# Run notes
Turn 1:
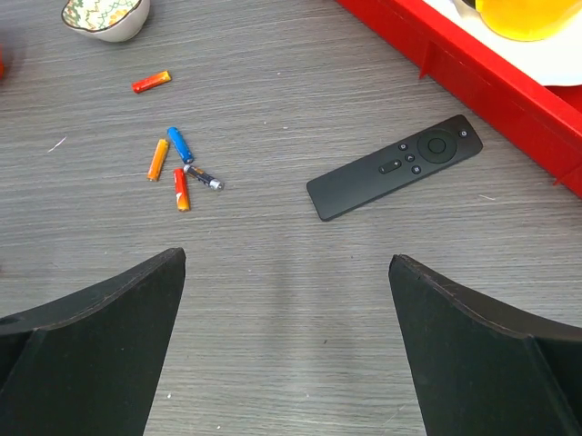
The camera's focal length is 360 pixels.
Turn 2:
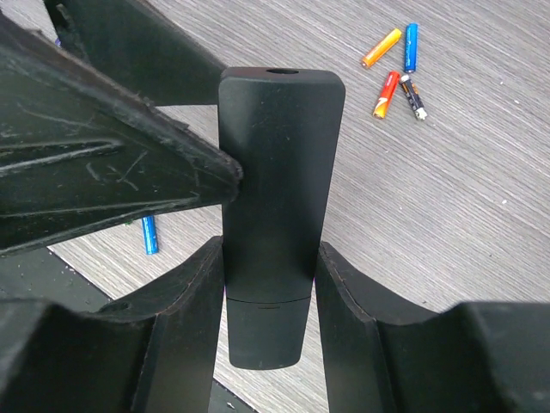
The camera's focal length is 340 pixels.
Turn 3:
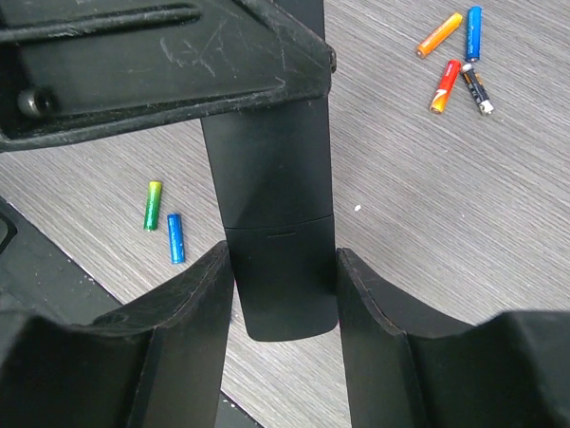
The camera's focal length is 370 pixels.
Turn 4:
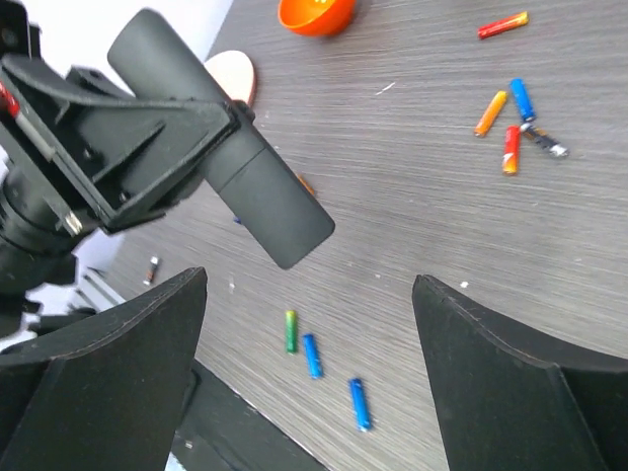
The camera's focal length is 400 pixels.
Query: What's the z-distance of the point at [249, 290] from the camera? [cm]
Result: About 46.6 centimetres
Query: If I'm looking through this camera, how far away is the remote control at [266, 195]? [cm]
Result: About 20.3 centimetres
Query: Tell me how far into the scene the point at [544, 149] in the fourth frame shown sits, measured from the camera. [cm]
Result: About 31.8 centimetres
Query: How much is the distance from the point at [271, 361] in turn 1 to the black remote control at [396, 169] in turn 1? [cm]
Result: About 19.0 centimetres
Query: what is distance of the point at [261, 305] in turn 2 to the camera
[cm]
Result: About 14.2 centimetres
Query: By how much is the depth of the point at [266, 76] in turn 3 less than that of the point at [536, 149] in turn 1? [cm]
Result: 18.7 centimetres
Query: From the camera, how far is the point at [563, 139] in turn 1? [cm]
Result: About 23.4 centimetres
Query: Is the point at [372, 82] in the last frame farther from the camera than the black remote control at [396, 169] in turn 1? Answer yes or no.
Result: Yes
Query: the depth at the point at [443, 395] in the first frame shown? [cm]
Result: About 9.8 centimetres
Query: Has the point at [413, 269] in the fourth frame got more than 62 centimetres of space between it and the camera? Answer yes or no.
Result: No
